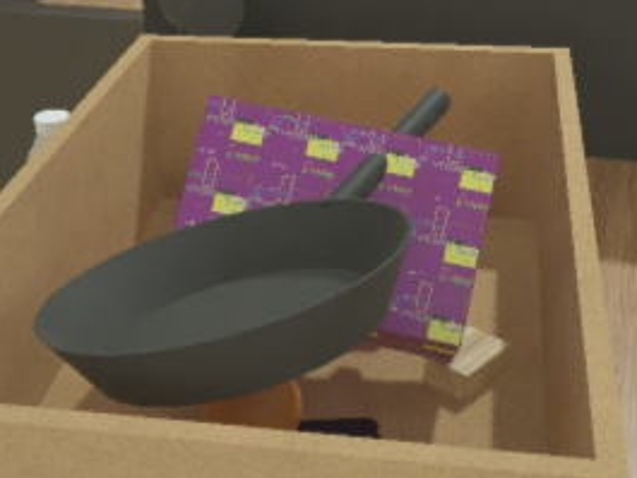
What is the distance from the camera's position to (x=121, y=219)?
100.8 centimetres

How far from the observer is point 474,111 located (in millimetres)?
1055

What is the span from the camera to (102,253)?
959 millimetres

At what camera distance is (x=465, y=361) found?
2.768 ft

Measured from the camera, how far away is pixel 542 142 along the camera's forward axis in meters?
1.060

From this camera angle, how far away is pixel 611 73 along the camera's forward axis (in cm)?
118.6
